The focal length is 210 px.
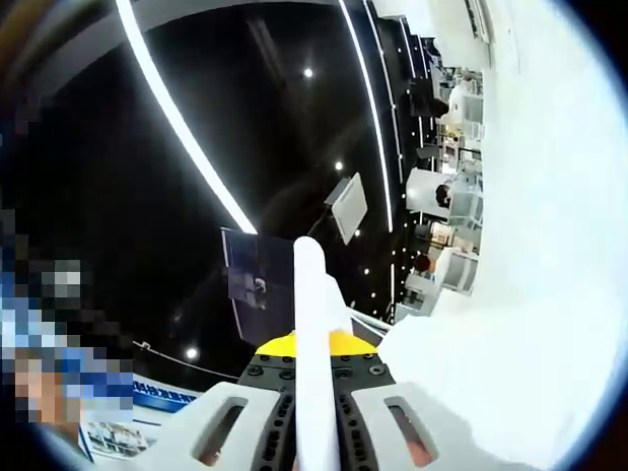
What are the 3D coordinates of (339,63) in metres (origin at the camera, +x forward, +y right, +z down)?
(2.712, 0.422, -2.887)

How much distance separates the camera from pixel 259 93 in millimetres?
2037

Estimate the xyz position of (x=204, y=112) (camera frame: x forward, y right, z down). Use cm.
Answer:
(167.6, -109.6, -123.7)

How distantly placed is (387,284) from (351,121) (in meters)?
4.582

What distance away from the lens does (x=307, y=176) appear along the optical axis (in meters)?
2.976

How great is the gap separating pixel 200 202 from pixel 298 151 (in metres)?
1.463

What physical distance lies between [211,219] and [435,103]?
2815mm

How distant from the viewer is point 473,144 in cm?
246.5

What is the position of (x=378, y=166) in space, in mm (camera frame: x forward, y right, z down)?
(4382, 1423, -1506)

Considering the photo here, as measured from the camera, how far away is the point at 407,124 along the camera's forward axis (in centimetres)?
511.6

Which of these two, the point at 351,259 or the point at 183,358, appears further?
the point at 351,259

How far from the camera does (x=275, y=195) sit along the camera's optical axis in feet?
8.727

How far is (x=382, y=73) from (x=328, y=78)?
2.050 meters

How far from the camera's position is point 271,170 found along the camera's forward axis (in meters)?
2.505

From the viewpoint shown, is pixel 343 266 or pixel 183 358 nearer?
pixel 183 358

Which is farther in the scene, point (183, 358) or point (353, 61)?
point (353, 61)

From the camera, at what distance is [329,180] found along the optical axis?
10.916ft

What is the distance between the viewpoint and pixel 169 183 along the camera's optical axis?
166.0cm

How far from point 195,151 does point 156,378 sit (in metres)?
2.644

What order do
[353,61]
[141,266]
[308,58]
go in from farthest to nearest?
[353,61] → [308,58] → [141,266]

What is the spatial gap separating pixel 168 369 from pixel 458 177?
449.0 cm

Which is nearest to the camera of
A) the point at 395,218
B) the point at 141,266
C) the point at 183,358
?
the point at 141,266

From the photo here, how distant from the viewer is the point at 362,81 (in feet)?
10.673
